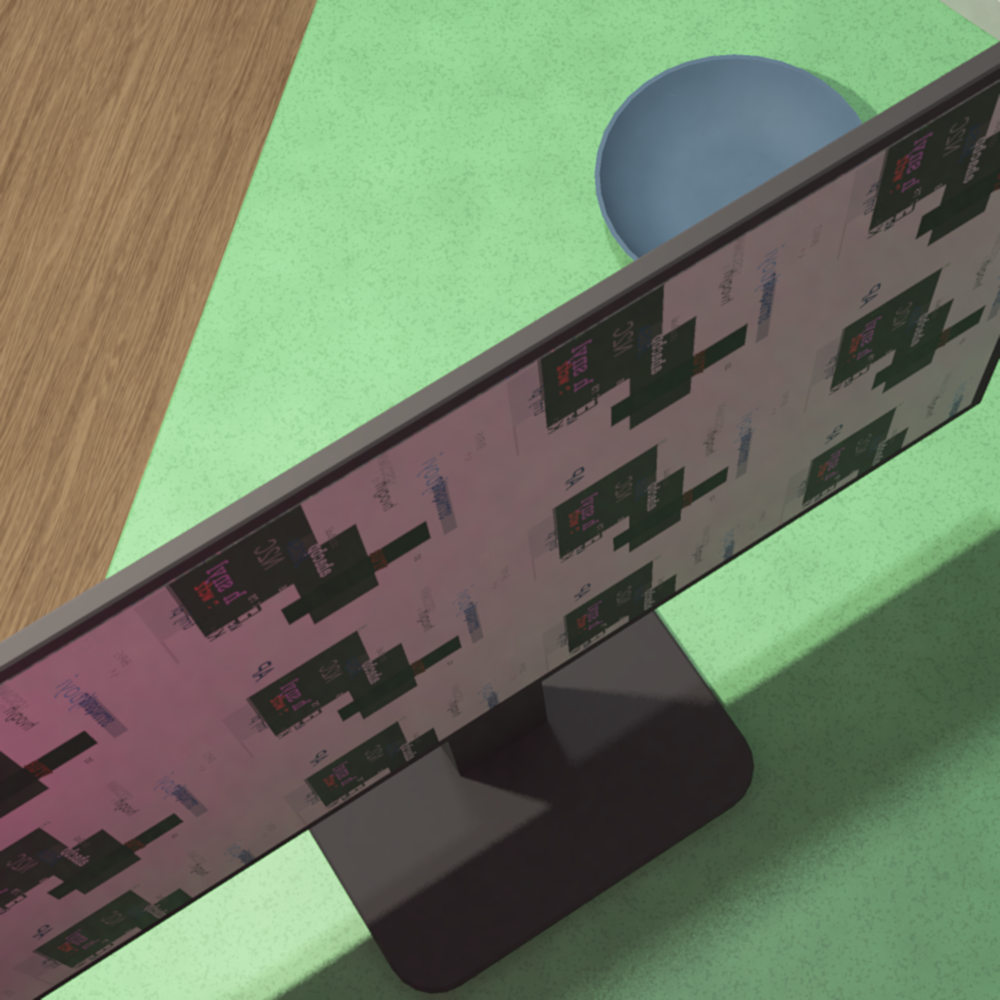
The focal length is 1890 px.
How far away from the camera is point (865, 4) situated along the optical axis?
1169mm

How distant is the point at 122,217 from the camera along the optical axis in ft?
6.17

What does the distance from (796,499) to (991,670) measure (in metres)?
0.20

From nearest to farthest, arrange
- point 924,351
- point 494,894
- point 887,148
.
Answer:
point 887,148 → point 924,351 → point 494,894

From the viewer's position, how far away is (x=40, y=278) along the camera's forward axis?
186.1 centimetres

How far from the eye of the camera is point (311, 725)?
29.62 inches

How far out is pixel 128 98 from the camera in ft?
6.33

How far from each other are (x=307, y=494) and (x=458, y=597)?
0.17m

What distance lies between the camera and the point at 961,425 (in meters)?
1.06

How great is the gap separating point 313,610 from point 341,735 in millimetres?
149

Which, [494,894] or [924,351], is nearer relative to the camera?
[924,351]

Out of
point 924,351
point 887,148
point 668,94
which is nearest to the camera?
point 887,148

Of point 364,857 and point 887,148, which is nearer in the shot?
point 887,148

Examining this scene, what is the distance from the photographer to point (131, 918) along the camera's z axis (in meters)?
0.83

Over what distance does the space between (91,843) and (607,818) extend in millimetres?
344

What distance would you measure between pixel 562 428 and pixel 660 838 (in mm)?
399

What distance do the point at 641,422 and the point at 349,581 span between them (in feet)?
0.40

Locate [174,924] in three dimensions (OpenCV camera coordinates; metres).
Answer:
(-0.171, 0.223, 0.992)

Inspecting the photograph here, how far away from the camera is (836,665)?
1020 millimetres

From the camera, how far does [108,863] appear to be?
2.461 feet

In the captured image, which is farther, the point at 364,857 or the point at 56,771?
the point at 364,857

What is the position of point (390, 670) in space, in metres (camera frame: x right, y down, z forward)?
(-0.044, 0.068, 0.752)

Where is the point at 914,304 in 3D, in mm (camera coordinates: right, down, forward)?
(164, -77, 747)
